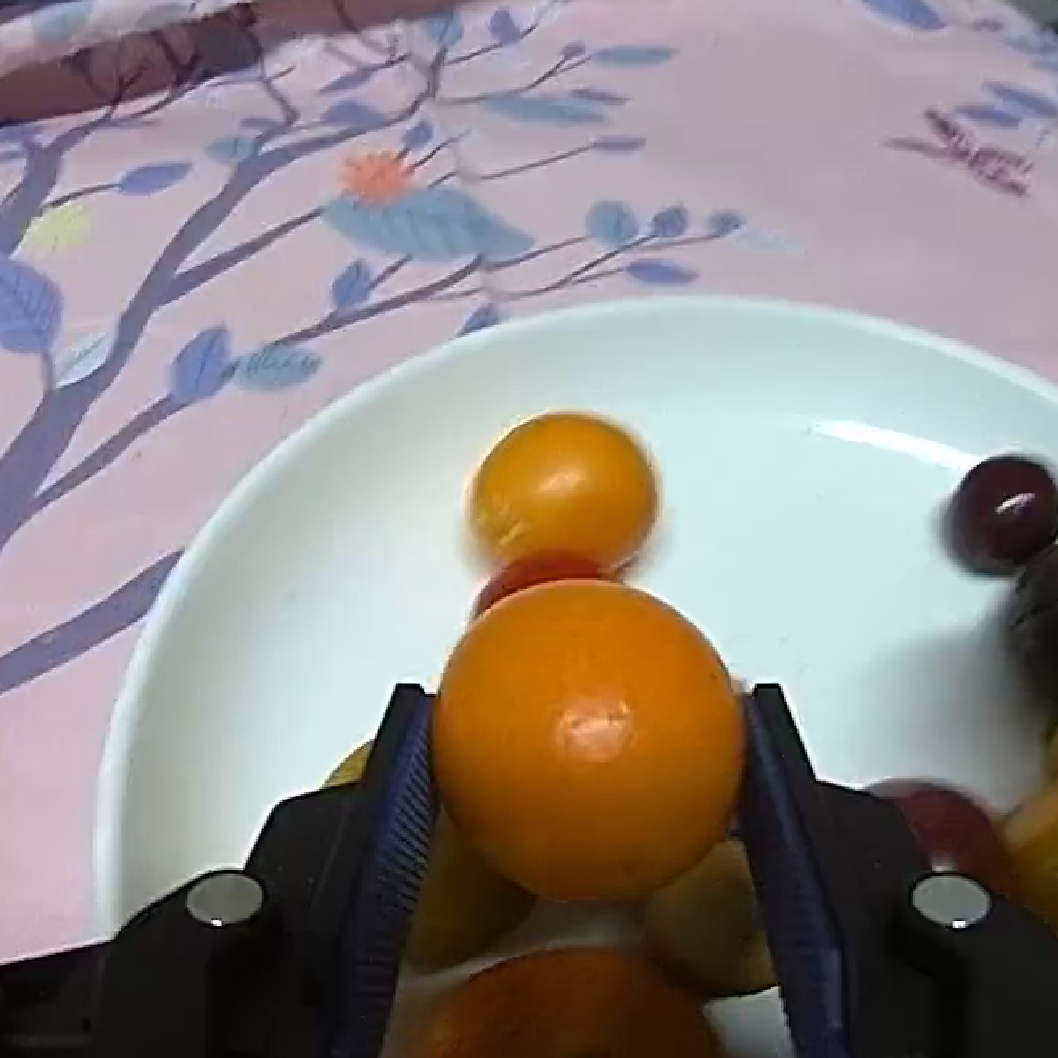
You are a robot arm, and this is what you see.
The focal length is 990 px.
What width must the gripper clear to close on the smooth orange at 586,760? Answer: 3.4 cm.
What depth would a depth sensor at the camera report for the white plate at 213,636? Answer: 16.6 cm.
